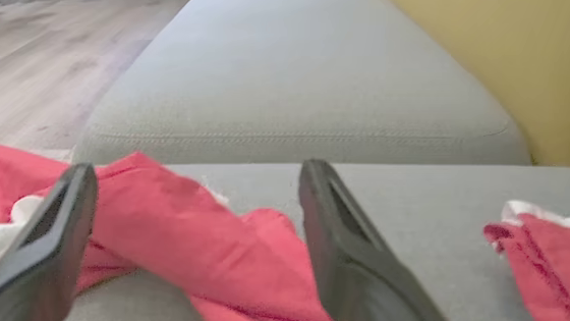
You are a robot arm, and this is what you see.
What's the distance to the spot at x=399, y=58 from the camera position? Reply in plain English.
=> The spot at x=399, y=58 is at a depth of 795 mm.
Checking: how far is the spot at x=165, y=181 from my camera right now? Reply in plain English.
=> The range from the camera to the spot at x=165, y=181 is 277 mm.
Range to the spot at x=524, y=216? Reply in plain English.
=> The camera is separated from the spot at x=524, y=216 by 303 mm.
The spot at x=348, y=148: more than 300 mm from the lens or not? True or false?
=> True.
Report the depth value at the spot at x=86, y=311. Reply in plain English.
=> From where the picture was taken, the spot at x=86, y=311 is about 269 mm away.
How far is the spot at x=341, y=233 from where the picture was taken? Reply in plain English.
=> The range from the camera to the spot at x=341, y=233 is 95 mm.
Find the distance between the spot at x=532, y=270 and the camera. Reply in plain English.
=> Relative to the camera, the spot at x=532, y=270 sits at a depth of 277 mm.
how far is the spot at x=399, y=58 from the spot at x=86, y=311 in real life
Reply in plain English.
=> Going straight from the spot at x=86, y=311 to the spot at x=399, y=58 covers 642 mm.
